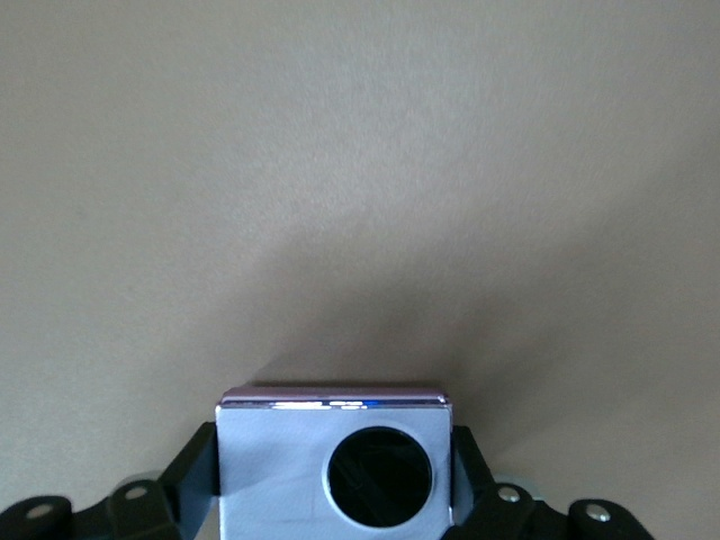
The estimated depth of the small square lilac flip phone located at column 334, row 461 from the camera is 13.7 cm.
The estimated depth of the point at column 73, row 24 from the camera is 14.6 cm.
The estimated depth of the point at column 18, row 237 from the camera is 15.2 cm.
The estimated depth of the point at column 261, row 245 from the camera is 15.1 cm.
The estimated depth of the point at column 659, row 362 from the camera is 15.1 cm.
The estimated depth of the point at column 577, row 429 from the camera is 15.3 cm.
